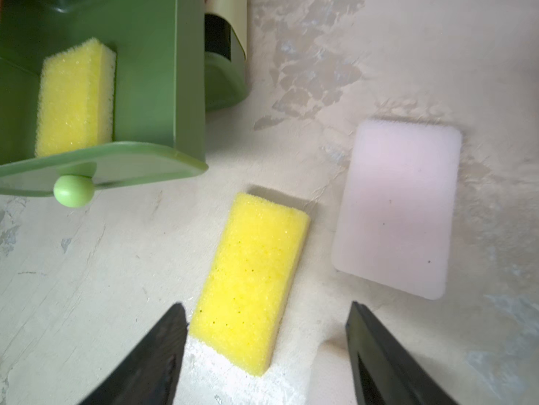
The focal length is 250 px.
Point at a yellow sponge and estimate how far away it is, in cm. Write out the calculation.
Location: (236, 317)
Edge pixels: (210, 273), (287, 294)
Size in pixels = sqrt((287 - 210)**2 + (294 - 273)**2) = 80 px
Physical size ~ 6.7 cm
Distance from the camera = focal length * physical size / size in pixels = 250 * 6.7 / 80 = 20.9 cm
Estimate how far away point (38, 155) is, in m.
0.219
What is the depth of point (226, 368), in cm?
20.6
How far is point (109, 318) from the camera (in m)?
0.252
